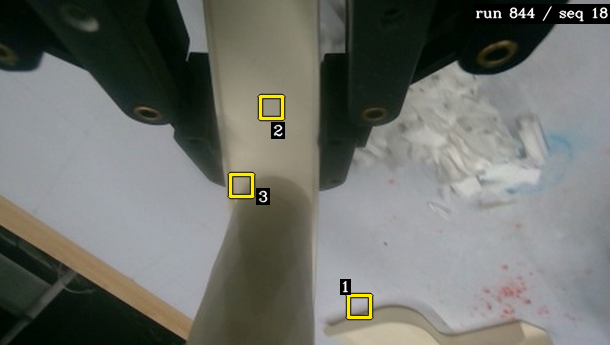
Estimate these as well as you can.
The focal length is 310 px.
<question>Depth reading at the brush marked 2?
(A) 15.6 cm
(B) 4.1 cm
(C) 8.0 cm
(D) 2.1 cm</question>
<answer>(C) 8.0 cm</answer>
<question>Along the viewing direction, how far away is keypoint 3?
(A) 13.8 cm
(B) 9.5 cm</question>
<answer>(B) 9.5 cm</answer>
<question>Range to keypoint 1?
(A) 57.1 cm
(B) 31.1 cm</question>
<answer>(B) 31.1 cm</answer>
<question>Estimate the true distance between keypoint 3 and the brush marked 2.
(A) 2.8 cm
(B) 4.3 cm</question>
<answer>(A) 2.8 cm</answer>
